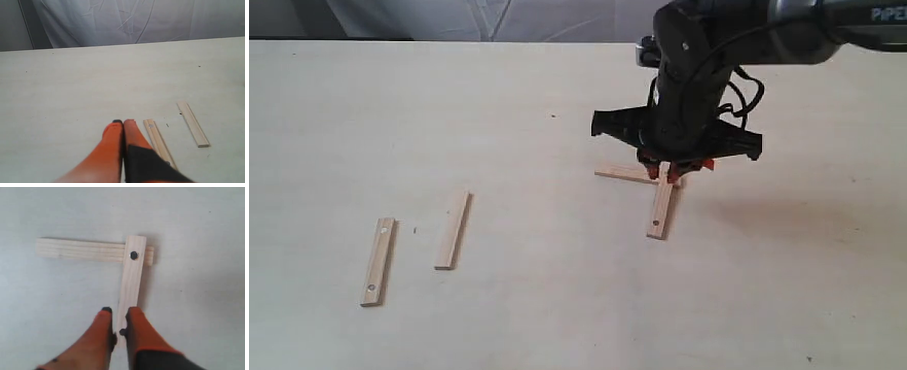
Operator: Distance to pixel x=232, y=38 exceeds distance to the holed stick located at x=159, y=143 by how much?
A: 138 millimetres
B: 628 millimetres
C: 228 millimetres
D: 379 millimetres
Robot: D
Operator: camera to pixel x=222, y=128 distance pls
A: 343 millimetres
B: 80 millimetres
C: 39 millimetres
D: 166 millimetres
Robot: A
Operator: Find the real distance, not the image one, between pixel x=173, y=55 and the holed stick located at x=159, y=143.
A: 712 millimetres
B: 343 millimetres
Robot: B
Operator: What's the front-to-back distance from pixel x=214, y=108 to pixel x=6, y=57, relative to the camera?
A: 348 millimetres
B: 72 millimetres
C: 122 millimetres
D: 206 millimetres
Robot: D
